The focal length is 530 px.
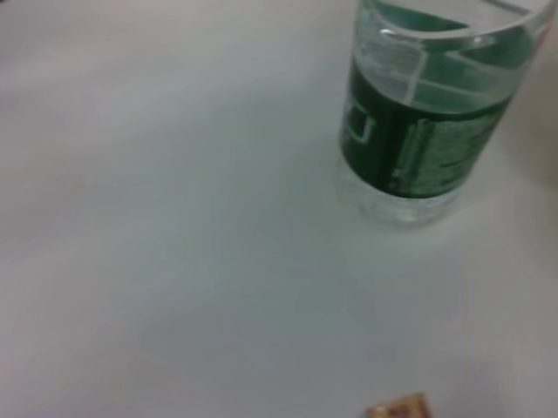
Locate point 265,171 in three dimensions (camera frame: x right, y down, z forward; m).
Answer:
(-0.010, -0.019, 0.259)

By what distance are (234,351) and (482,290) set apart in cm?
10.8

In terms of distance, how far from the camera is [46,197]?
249 millimetres

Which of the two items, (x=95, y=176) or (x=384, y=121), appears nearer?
(x=384, y=121)

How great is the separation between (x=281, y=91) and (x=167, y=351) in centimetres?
14.8

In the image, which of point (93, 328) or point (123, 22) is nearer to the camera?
point (93, 328)

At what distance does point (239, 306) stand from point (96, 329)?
0.192 feet

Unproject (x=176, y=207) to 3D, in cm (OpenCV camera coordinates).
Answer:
(-5.1, -0.1, 24.7)

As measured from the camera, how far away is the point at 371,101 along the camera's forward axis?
18.3 cm

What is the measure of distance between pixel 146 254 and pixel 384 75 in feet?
0.425

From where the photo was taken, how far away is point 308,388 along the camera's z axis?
0.206m

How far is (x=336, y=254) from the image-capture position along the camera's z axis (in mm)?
236

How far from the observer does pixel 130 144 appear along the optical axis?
266mm

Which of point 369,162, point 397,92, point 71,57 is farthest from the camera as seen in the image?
point 71,57

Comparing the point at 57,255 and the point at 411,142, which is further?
the point at 57,255

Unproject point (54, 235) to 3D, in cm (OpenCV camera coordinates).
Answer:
(-10.3, 1.1, 23.9)

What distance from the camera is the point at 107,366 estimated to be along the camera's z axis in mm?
210

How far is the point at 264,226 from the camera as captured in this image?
24.3cm

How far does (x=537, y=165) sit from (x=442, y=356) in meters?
0.112

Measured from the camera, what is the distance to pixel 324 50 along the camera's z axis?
301mm

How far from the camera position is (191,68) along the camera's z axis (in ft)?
0.961

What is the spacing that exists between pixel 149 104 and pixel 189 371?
142 mm

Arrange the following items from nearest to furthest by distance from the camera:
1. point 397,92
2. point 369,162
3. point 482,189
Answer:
point 397,92 < point 369,162 < point 482,189
